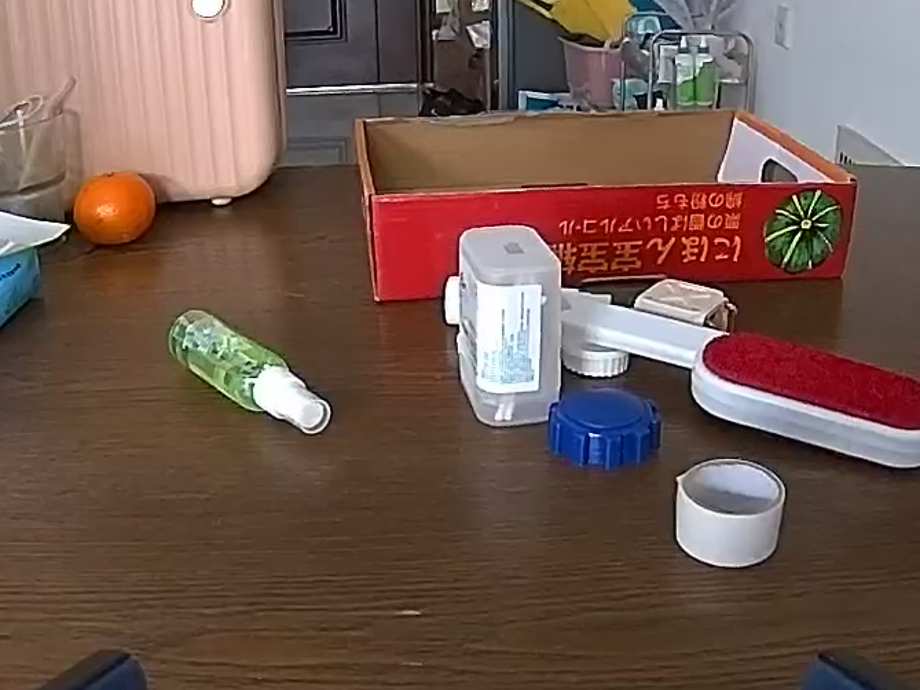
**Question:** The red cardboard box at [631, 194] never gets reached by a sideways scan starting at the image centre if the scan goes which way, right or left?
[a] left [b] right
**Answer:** [a] left

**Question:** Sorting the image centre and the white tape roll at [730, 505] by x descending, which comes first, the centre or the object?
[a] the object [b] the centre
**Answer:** [a] the object

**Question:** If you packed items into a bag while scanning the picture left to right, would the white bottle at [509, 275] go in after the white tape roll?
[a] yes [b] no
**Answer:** [b] no

